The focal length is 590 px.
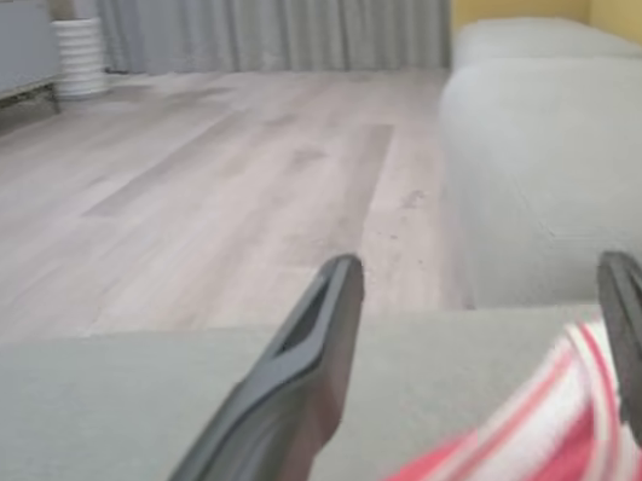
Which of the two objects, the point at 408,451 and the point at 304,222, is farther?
the point at 304,222

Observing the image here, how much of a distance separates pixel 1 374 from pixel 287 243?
1013mm

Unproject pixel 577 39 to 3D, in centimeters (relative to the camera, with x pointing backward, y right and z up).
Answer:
(-174.7, 80.6, 65.3)

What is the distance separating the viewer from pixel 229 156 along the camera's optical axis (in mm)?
2052

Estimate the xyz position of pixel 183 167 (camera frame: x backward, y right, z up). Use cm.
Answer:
(-199.1, -41.2, 23.0)

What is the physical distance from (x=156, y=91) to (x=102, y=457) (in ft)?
10.456

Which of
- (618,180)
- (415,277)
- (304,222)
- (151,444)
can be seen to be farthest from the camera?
(304,222)

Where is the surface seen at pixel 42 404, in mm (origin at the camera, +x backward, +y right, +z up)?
(-346, -138, -84)

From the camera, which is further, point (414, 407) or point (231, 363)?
point (231, 363)

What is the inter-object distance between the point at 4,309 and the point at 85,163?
0.962 metres

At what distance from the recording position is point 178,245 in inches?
56.99

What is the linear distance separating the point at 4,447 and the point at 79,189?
5.452 ft

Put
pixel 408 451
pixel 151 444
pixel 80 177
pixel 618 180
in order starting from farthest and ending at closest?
pixel 80 177 → pixel 618 180 → pixel 151 444 → pixel 408 451

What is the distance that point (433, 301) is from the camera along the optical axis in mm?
1074

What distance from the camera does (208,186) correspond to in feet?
5.885

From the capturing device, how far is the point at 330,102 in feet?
9.025

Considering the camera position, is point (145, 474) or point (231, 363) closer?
point (145, 474)

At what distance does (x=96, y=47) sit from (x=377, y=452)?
3215 mm

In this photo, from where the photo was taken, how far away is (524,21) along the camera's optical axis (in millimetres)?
2212

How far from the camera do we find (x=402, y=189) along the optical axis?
1626 mm

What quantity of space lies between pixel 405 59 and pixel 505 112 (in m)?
2.759

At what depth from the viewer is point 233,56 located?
3.714m

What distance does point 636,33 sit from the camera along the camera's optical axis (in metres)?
1.759
